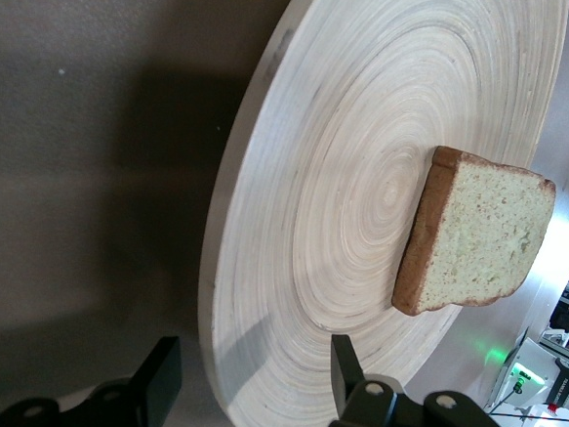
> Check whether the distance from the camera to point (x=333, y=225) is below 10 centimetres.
no
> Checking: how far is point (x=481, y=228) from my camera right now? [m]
0.269 metres from the camera.
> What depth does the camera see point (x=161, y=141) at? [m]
Looks like 0.130 metres.
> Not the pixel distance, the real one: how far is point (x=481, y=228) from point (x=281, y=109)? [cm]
Best guess: 21.4 centimetres.
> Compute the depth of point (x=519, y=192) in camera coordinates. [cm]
The camera is 27.7 centimetres from point (x=519, y=192).
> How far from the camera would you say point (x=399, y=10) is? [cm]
Looks like 15.3 centimetres.
